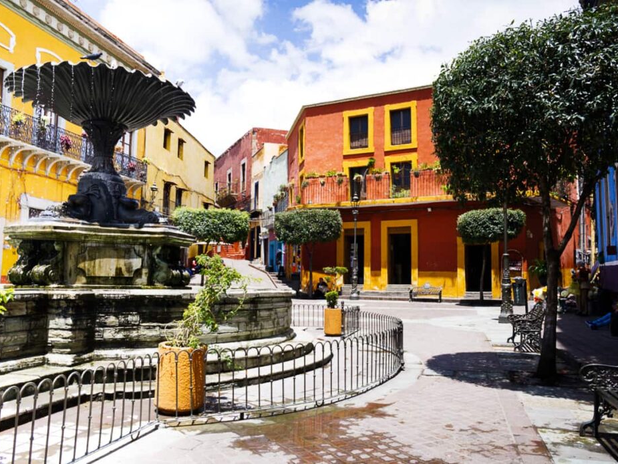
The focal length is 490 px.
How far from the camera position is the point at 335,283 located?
991 inches

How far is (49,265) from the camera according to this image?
6502mm

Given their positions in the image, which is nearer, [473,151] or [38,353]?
[38,353]

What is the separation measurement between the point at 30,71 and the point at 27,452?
5.85 meters

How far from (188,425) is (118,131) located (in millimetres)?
5422

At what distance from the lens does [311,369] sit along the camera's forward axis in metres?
7.36

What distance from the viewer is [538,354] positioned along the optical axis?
9.34m

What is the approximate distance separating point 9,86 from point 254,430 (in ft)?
23.6

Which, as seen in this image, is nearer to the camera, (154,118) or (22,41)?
(154,118)

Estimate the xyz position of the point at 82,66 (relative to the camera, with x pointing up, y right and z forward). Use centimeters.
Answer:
(235, -321, 704)

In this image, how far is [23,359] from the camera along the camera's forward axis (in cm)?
564

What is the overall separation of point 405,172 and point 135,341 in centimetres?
2195

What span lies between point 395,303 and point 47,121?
1605cm

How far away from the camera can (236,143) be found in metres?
47.3

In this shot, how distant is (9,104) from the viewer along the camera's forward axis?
57.3 ft

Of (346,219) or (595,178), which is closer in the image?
(595,178)

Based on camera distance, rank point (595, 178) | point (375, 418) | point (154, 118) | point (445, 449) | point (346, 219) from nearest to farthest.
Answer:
point (445, 449) → point (375, 418) → point (595, 178) → point (154, 118) → point (346, 219)

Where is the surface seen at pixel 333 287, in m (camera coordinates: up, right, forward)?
(-2.74, 1.23, 24.62)

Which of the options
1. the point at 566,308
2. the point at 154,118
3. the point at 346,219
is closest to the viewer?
the point at 154,118

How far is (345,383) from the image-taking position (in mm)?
6142

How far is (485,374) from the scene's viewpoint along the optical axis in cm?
752

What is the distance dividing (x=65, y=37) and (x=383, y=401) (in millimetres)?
20460

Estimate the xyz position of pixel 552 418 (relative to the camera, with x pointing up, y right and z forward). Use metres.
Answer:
(-1.96, 2.55, 5.16)
